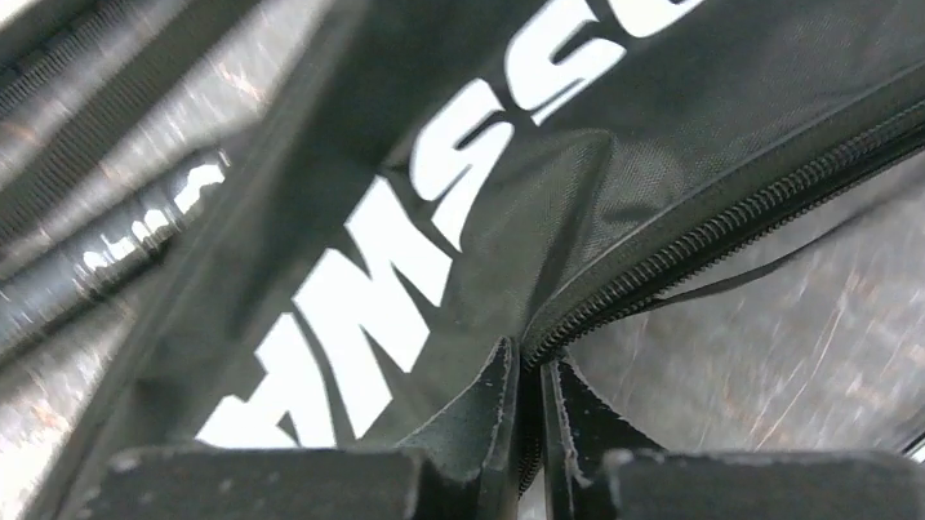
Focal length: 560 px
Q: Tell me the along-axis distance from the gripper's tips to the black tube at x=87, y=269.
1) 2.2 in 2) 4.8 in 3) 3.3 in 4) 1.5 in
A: 4
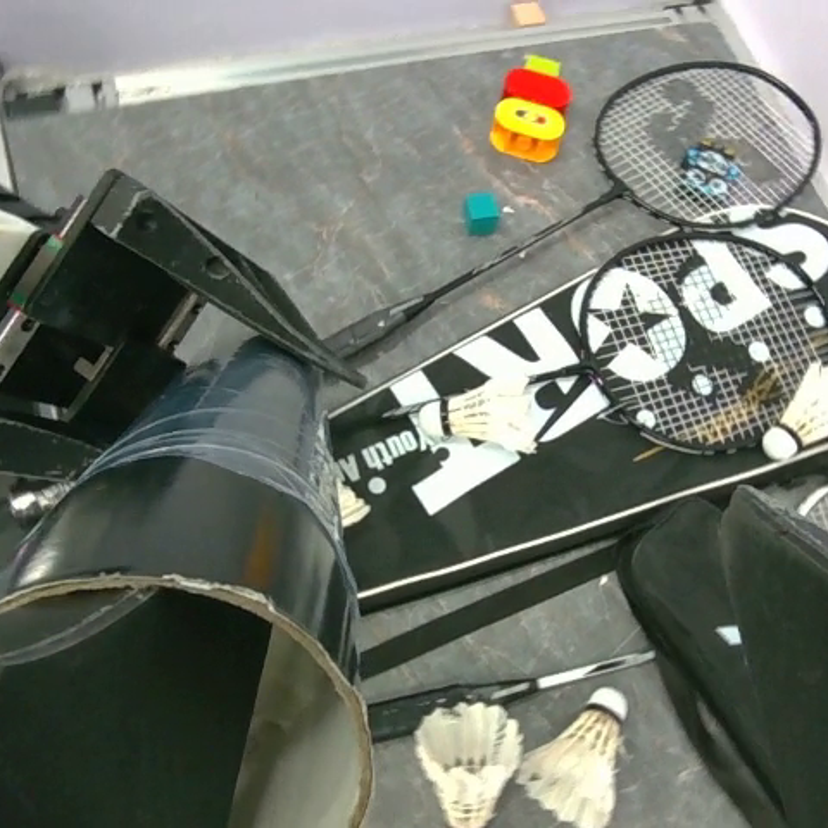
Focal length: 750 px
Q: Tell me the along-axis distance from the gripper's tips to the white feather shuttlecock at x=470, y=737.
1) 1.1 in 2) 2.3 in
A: 2
